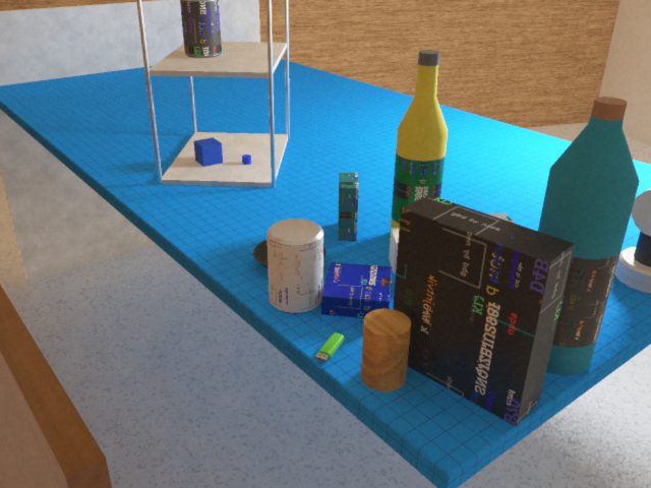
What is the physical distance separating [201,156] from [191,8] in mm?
285

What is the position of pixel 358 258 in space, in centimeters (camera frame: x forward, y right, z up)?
(96.4, 5.1, -2.3)

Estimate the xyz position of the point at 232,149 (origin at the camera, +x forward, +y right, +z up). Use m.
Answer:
(1.378, -0.208, 0.210)

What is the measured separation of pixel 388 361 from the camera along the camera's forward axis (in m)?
0.67

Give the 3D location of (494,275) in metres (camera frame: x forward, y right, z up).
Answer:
(0.602, 0.164, -0.030)

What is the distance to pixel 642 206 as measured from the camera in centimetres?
85.4

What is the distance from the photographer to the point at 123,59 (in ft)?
6.94

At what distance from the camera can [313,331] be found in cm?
79.2

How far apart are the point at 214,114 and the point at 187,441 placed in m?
0.85

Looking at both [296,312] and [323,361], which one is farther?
[296,312]

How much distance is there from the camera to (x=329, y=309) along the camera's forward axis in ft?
2.69

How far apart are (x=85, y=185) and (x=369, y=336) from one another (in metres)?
1.80

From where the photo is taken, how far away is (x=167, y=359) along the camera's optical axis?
1.83 m

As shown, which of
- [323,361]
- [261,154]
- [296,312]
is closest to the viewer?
[323,361]

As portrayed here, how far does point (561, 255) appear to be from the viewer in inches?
22.57

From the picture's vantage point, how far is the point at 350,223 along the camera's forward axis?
3.286 feet

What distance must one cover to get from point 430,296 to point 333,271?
0.734 ft

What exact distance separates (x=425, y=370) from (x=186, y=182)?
69.1 centimetres

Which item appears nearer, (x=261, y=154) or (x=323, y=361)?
(x=323, y=361)

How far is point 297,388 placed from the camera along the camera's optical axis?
1.73 metres

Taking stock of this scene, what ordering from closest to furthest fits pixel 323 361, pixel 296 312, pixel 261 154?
pixel 323 361 → pixel 296 312 → pixel 261 154

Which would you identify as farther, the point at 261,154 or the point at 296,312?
the point at 261,154

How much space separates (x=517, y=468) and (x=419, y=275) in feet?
3.37
